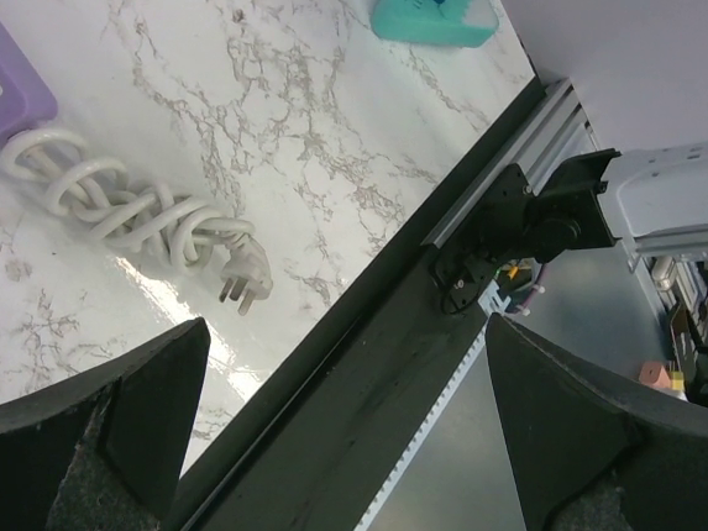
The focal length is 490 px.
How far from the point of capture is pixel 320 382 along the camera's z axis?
0.40 m

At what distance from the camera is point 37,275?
285mm

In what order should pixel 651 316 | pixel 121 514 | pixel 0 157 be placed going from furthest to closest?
1. pixel 651 316
2. pixel 0 157
3. pixel 121 514

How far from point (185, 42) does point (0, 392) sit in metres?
0.26

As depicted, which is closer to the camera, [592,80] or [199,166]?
[199,166]

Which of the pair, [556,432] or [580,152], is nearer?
[556,432]

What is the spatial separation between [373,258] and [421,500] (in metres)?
0.23

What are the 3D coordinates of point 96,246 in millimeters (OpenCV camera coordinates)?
(-164, -12, 306)

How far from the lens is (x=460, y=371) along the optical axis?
50.0cm

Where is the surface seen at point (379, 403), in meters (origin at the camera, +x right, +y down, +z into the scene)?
(0.023, 0.123, 0.432)

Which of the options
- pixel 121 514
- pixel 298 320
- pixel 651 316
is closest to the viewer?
pixel 121 514

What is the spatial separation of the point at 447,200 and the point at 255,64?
9.58 inches

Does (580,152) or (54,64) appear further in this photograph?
(580,152)

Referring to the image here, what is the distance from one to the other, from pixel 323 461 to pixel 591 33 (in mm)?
623

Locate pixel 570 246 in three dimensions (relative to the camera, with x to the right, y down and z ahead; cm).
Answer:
(19.2, -1.7, 43.0)

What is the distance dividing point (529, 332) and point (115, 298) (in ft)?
0.89

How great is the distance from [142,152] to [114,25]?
0.284 feet

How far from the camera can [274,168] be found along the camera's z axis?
389 millimetres

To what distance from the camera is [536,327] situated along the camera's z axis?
586 millimetres

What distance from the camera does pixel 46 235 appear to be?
290mm

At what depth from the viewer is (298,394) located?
1.289 ft

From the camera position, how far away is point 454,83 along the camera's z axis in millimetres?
534

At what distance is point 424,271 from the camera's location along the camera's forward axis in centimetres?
48.0
